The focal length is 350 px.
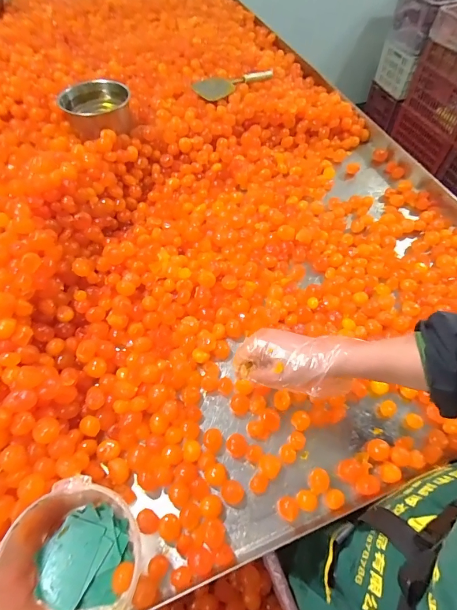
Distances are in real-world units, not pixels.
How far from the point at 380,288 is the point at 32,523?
0.659 meters

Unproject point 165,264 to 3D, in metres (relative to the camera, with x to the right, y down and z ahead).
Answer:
(-0.118, -0.076, 0.655)

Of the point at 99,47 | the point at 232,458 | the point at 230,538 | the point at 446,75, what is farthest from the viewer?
the point at 446,75

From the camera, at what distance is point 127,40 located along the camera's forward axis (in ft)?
3.336

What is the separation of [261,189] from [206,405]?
0.481m

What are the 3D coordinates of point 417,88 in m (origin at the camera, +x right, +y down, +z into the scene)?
(1.093, -1.254, 2.010)

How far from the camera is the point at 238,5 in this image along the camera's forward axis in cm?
128.2

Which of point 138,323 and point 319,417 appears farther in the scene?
point 138,323

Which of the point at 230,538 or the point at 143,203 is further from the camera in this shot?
the point at 143,203

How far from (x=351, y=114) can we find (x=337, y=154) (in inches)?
4.51

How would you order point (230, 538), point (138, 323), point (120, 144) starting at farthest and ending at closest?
point (120, 144) > point (138, 323) > point (230, 538)

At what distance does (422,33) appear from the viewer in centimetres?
172.6

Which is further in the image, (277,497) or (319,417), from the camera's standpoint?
(319,417)

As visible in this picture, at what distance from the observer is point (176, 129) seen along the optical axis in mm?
819

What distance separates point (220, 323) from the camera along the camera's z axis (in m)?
0.623

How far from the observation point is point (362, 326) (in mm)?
618

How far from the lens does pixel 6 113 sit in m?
0.764

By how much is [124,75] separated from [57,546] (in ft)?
3.457

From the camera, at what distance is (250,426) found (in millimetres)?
524

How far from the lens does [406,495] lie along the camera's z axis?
390 millimetres

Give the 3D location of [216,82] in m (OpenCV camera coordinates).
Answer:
(-0.032, -0.576, 0.903)

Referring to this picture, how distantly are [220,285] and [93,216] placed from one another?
288 mm

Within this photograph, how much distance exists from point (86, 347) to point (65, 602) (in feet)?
1.038
